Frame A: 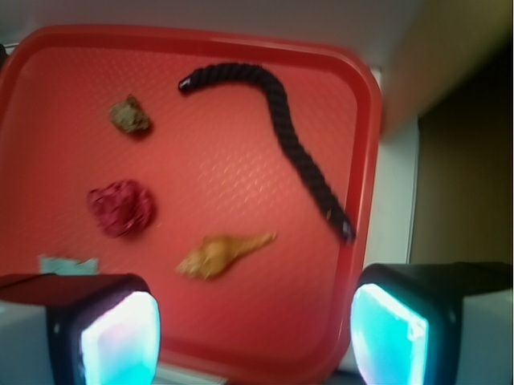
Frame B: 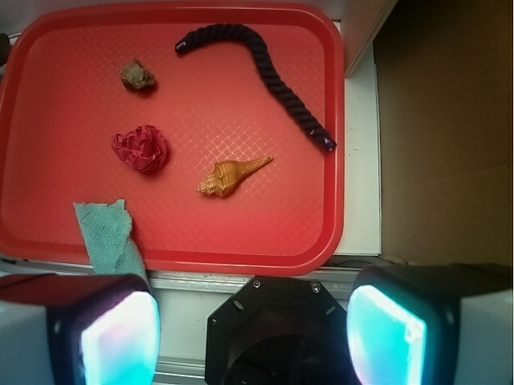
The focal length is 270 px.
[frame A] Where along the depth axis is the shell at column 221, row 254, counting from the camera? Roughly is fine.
0.21 meters
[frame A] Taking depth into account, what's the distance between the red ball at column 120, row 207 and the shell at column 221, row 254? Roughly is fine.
0.09 meters
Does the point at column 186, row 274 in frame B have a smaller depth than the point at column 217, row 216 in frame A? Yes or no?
no
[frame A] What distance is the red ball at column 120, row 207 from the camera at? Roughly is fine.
0.21 meters
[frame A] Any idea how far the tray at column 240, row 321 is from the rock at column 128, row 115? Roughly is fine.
0.20 meters
